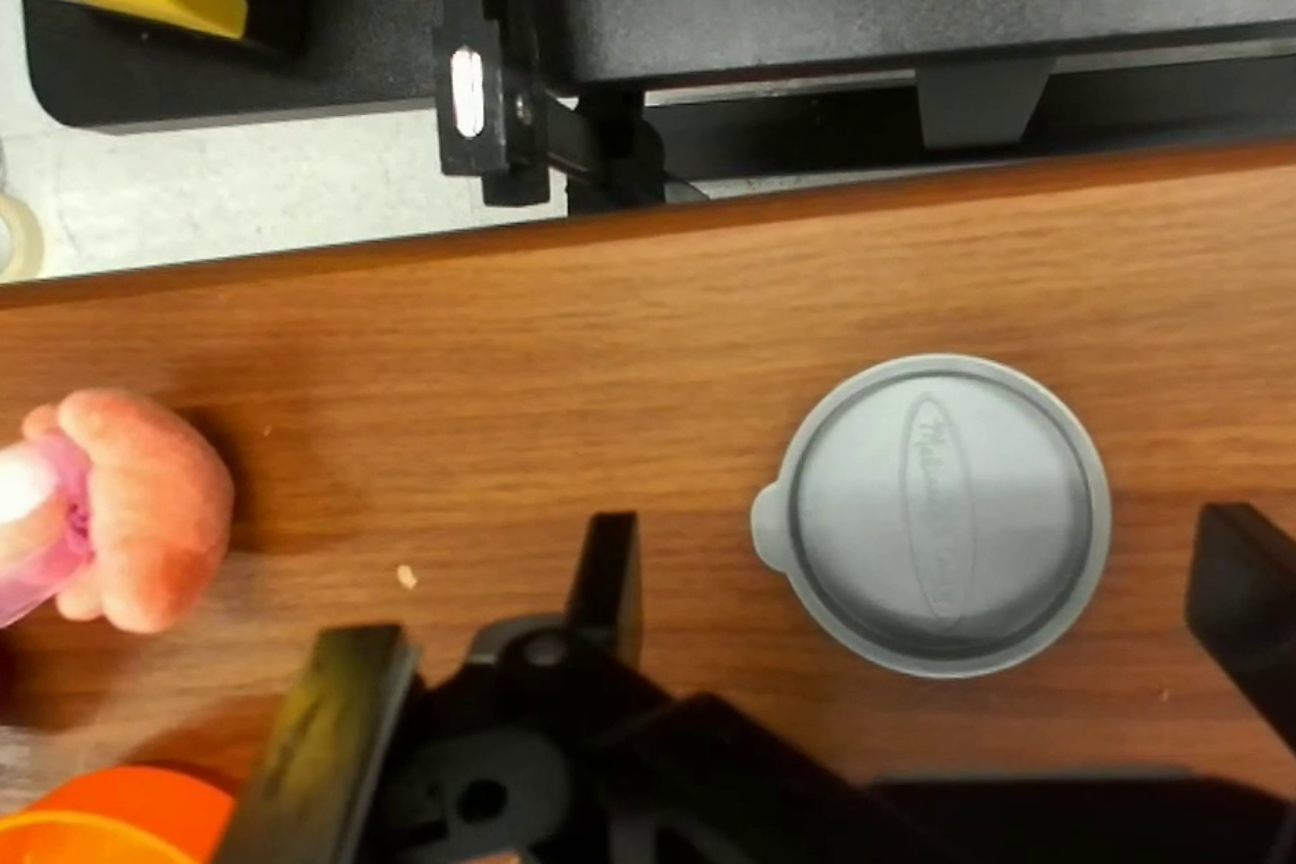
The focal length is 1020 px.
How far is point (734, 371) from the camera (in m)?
0.214
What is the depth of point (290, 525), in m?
0.242
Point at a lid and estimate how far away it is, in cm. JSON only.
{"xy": [945, 514], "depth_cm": 20.4}
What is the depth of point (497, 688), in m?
0.111
